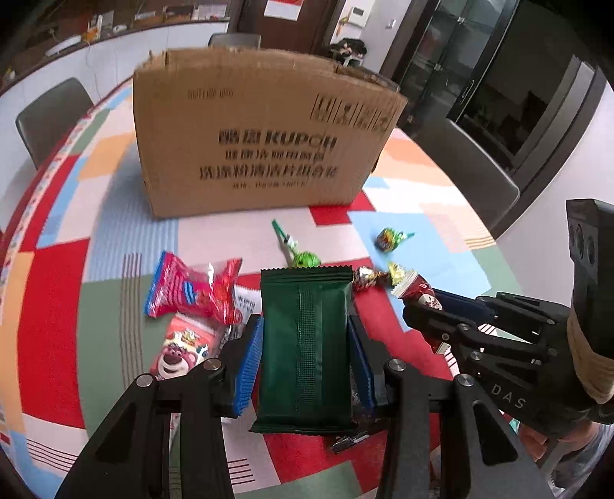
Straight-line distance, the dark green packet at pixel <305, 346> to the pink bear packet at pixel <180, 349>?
roughly 9.6cm

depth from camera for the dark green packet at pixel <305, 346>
About 10.8cm.

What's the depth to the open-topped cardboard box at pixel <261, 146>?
Roughly 17.5cm from the viewpoint.

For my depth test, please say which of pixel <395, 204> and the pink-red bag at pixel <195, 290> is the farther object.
Pixel <395, 204> is further away.

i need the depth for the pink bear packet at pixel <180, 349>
It's roughly 14.1cm from the lens.

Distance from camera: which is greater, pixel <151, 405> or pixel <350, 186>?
That would be pixel <350, 186>.

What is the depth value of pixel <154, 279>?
15.5cm from the camera.

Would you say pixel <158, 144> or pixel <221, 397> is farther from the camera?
Pixel <158, 144>, I'd say.

